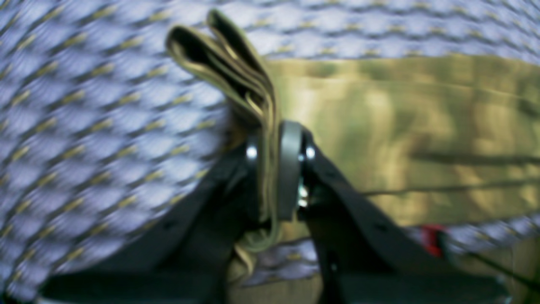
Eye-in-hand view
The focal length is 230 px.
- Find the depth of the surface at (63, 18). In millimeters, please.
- around 166 mm
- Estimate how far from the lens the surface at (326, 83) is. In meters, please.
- around 0.184 m
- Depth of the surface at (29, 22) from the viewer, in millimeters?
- around 163 mm
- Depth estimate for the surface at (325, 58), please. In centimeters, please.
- around 19.3 cm
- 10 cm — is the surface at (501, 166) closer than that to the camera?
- nope
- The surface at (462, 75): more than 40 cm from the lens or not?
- nope
